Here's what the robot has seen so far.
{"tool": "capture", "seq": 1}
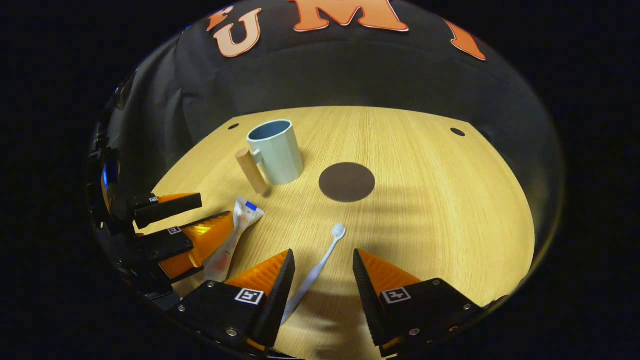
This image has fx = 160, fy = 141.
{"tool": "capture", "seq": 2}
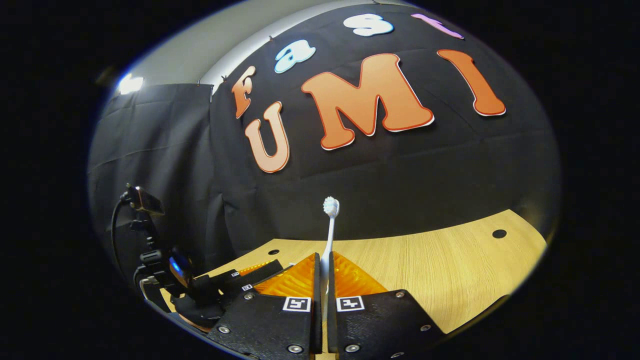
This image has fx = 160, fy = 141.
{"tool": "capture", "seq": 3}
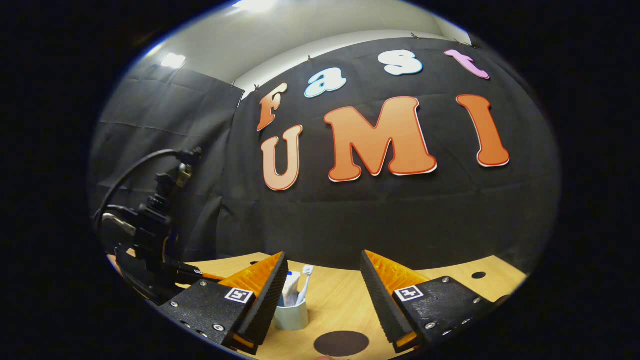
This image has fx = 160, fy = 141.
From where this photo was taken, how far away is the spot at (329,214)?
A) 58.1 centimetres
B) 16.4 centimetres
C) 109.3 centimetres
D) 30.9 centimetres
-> A) 58.1 centimetres
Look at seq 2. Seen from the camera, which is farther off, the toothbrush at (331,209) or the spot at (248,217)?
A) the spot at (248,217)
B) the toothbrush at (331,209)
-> A) the spot at (248,217)
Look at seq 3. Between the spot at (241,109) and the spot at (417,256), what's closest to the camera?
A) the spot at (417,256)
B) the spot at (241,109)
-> A) the spot at (417,256)
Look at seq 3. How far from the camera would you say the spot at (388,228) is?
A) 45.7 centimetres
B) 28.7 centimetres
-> A) 45.7 centimetres
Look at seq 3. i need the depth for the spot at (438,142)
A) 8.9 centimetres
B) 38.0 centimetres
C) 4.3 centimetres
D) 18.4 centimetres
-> B) 38.0 centimetres
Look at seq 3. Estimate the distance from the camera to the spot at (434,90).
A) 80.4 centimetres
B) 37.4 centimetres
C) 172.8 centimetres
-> B) 37.4 centimetres
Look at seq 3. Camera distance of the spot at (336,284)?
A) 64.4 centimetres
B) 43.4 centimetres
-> B) 43.4 centimetres
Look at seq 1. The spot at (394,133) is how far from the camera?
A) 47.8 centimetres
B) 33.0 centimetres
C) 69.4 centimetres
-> B) 33.0 centimetres
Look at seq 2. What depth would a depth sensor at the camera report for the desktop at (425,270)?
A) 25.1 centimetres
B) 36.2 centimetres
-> A) 25.1 centimetres
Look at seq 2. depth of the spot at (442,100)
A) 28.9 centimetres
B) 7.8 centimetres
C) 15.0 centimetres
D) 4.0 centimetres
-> A) 28.9 centimetres
